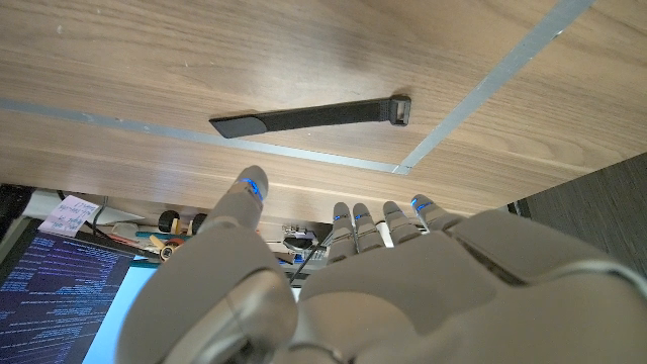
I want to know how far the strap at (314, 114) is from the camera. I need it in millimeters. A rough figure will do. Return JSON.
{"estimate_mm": 215}
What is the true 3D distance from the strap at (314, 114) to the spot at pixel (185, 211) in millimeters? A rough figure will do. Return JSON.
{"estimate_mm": 587}
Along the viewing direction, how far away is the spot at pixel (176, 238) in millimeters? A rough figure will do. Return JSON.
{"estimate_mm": 624}
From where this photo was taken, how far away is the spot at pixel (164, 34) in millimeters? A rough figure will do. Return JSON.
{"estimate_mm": 158}
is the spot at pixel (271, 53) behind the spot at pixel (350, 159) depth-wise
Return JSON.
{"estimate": false}
